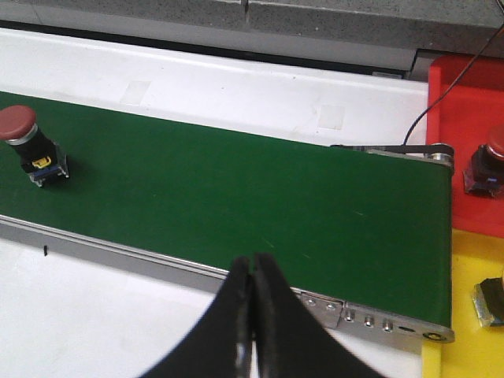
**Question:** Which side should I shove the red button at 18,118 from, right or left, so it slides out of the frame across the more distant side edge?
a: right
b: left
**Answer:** b

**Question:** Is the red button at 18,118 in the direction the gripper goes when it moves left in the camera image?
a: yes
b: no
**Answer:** a

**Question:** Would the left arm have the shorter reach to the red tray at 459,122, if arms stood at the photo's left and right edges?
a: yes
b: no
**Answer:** b

